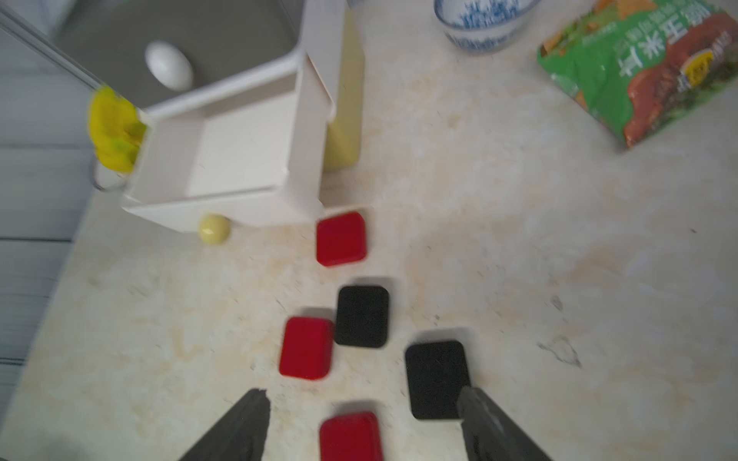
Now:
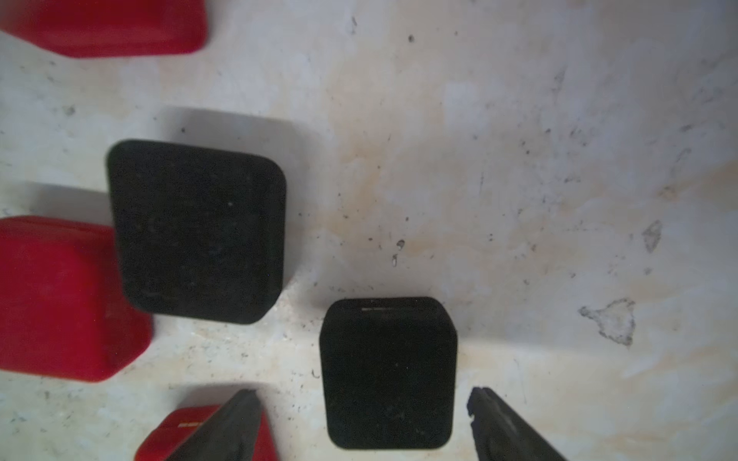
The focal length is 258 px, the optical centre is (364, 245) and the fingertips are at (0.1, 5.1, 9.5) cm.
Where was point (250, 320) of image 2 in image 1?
[378, 344]
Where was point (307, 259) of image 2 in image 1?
[397, 328]
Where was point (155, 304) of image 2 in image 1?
[343, 339]
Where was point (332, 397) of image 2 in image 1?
[411, 391]
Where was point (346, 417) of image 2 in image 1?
[418, 400]
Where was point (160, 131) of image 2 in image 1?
[348, 284]
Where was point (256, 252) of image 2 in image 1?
[381, 315]
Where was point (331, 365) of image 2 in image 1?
[410, 375]
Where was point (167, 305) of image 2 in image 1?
[347, 340]
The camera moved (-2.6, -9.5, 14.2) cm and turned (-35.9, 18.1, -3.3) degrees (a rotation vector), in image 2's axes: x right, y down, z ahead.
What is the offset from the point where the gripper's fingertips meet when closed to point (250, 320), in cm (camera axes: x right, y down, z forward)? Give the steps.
Match in image 1: (378, 344)
Lens distortion: small
Without the rotation = (378, 344) rotated by (35.9, -18.1, 3.3) degrees = (292, 174)
Disparity in y = 174 - 320 = -146 px
Pixels from centre = 174 - 245 = -71 px
Depth = (focal length * move down - pixels from centre * move ahead) / disparity = (258 * (-9.5) - (-71) * 14.2) / (-146) = (-2451 - (-1008.2)) / (-146) = -1442.8 / (-146) = 9.9 cm
Right of the camera ≈ -4.4 cm
Down from the camera ≈ 2.7 cm
Offset = (right, down, depth) - fingertips = (-4.4, 2.7, 9.9) - (0.1, 5.1, 9.5) = (-4.5, -2.4, 0.4) cm
Would the fingertips close on that exact spot? no
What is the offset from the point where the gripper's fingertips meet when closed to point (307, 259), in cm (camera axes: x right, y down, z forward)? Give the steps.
Match in image 1: (397, 328)
Lens distortion: small, but non-square pixels can throw off triangulation
Depth by eye ≈ 10.9 cm
Right of the camera = (x - centre x) * depth / focal length = (307 - 364) * 10.9 / 258 = -2.4 cm
Down from the camera = (y - centre y) * depth / focal length = (259 - 245) * 10.9 / 258 = 0.6 cm
Offset = (right, down, depth) - fingertips = (-2.4, 0.6, 10.9) - (0.1, 5.1, 9.5) = (-2.5, -4.5, 1.4) cm
Would the fingertips close on that exact spot? no
